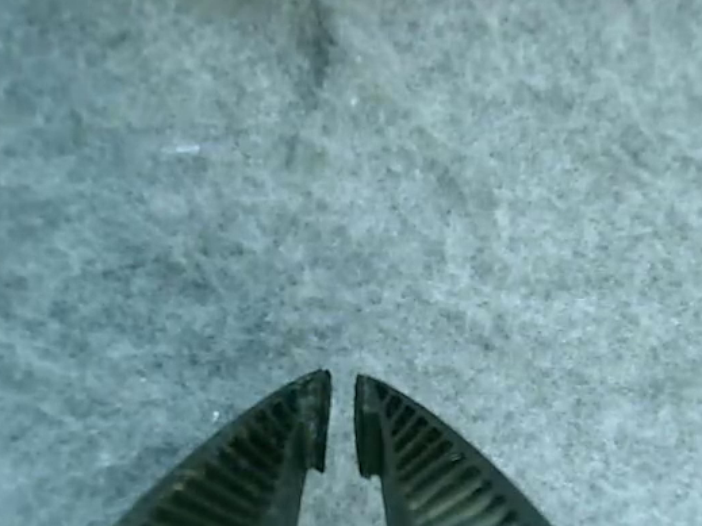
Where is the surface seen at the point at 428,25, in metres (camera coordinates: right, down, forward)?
(0.018, -0.054, 0.140)

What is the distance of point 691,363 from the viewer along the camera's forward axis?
0.138m

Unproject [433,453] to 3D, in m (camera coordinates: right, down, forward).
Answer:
(0.013, 0.031, 0.097)

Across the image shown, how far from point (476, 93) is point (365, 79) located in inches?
1.01

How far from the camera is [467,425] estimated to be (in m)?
0.131

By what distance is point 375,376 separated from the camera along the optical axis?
13.0cm

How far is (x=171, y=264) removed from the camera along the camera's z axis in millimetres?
128

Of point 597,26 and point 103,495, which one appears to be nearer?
point 103,495

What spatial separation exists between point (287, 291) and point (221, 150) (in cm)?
3.3

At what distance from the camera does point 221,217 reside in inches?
5.12

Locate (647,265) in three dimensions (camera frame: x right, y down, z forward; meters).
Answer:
(0.069, 0.001, 0.139)

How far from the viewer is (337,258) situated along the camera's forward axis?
13.2 centimetres

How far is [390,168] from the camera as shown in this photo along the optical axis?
0.135 m

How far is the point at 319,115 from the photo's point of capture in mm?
135

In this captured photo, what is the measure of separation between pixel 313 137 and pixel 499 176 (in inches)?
1.69

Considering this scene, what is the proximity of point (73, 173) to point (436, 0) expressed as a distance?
0.087 m

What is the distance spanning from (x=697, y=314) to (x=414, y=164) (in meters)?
0.076

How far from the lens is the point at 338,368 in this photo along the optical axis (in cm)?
12.9

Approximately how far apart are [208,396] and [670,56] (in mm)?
133
